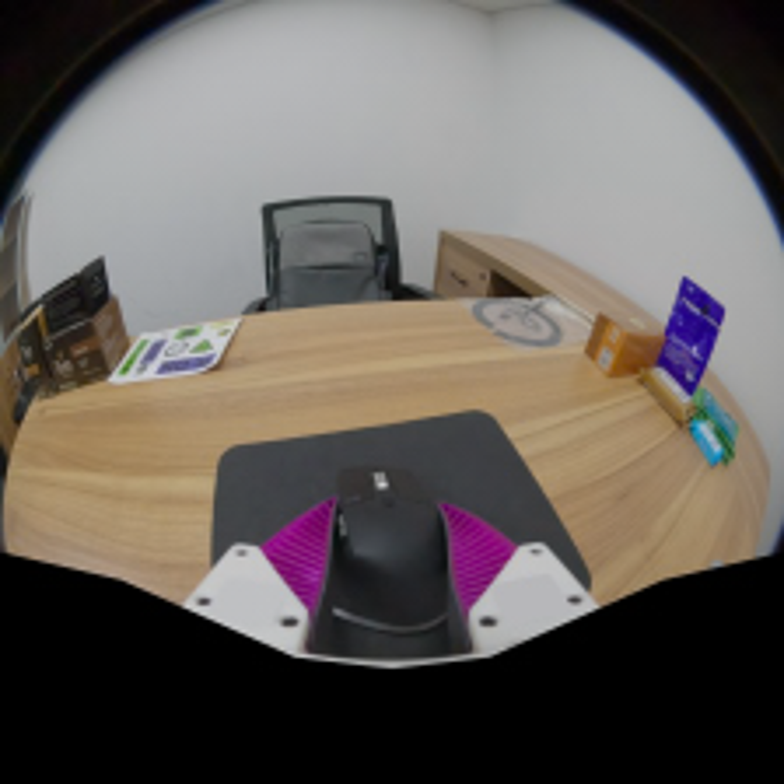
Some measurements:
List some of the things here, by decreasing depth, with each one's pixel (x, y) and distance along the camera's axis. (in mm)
wooden drawer cabinet: [460, 274]; 1077 mm
black office chair: [320, 250]; 751 mm
white printed paper: [183, 351]; 347 mm
orange box: [617, 351]; 343 mm
black mouse pad: [460, 460]; 244 mm

